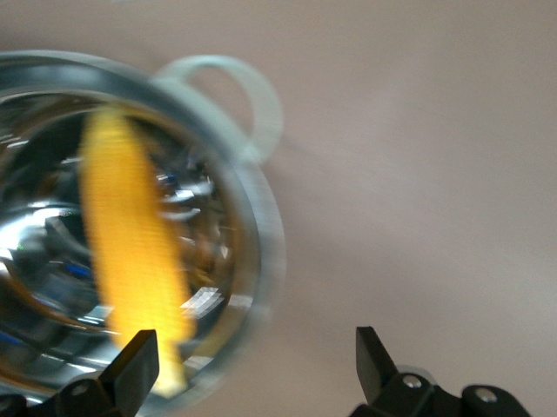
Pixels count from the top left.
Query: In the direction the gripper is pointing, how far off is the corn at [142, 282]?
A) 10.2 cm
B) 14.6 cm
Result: A
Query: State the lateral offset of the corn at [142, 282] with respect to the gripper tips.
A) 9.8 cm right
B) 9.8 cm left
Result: B
